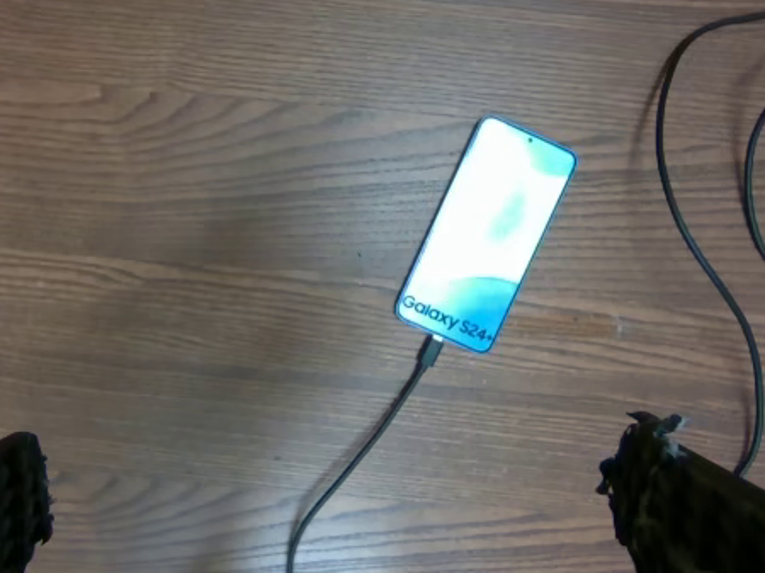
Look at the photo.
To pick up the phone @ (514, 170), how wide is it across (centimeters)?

7.4 cm wide.

